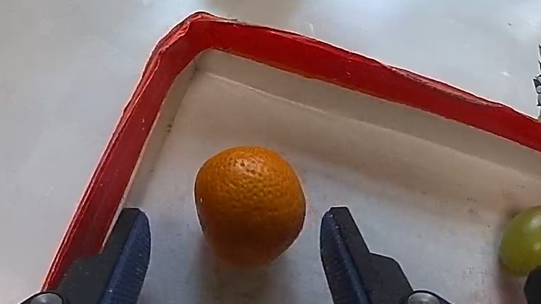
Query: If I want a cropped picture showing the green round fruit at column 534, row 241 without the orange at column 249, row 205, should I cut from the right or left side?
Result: Left
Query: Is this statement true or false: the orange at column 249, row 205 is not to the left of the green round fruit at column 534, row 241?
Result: False
